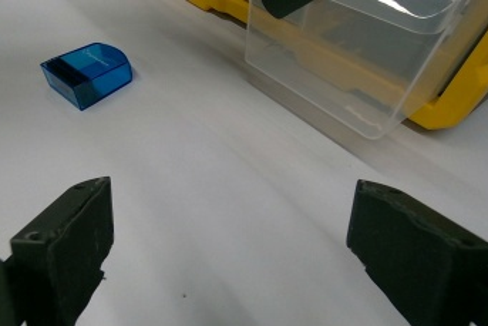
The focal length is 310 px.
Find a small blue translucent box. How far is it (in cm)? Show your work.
Position in the image: (88, 73)
Endpoints: (55, 89), (124, 55)
Span in pixels = √((124 − 55)² + (89 − 55)²) = 77 px
Physical span ≈ 6.3 cm
Depth = focal length × physical span ÷ span in pixels = 310 × 6.3 ÷ 77 = 25.4 cm
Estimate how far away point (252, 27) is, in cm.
24.0
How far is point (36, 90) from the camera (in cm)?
26.3
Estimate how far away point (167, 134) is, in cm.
22.4
